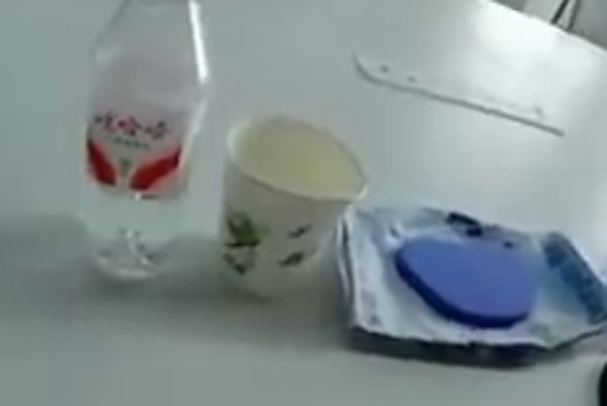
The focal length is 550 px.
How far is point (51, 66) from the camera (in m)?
0.402
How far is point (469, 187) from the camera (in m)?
0.470
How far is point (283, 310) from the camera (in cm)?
30.2
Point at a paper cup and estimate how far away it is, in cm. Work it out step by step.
Pixel: (262, 250)
Opposite edges: (284, 289), (301, 122)
Size in the image = sqrt((301 - 284)**2 + (289 - 122)**2) = 168 px
Actual size ~ 9.0 cm
Distance from the camera = focal length * actual size / size in the image = 550 * 9.0 / 168 = 29.5 cm
